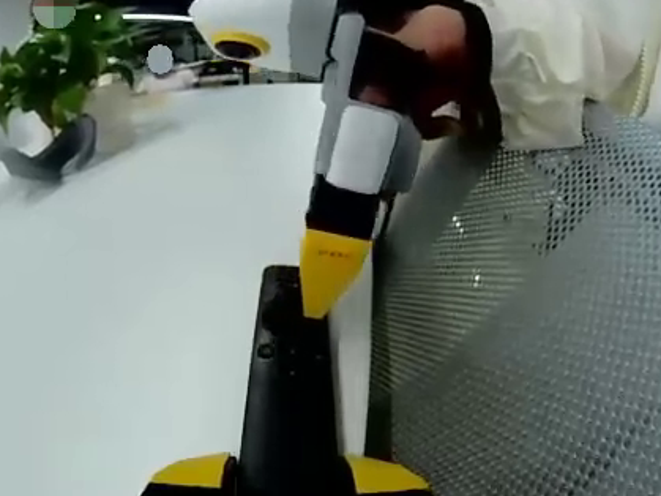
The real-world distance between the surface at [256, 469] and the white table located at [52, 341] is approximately 0.159 m.
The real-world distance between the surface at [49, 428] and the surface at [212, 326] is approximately 0.110 m.
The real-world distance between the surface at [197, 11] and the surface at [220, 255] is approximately 0.165 m.
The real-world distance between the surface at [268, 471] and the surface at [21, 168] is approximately 0.499 m.
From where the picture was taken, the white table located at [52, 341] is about 0.147 m away.
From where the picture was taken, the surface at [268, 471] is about 0.090 m away.
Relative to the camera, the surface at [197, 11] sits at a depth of 0.108 m.
